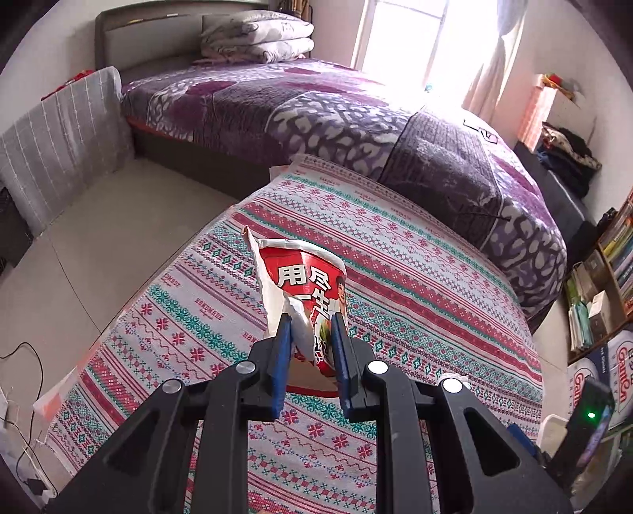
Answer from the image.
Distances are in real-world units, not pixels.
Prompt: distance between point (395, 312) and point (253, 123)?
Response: Around 52.2 cm

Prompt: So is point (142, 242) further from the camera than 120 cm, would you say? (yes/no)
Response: No

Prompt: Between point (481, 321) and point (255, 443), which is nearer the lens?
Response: Point (255, 443)

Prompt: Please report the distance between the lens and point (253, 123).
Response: Around 51.3 cm

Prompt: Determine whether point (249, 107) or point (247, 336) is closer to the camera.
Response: Point (247, 336)

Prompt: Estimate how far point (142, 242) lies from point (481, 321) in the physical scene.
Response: Around 85.4 cm

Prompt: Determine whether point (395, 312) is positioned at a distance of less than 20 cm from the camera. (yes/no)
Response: No

